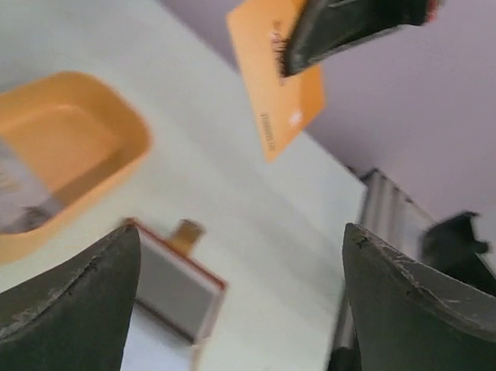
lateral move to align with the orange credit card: Right 16 millimeters.
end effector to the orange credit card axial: 96 millimeters.
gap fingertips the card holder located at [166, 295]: 220 millimeters.
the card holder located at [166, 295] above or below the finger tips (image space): Below.
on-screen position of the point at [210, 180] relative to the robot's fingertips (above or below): Above.
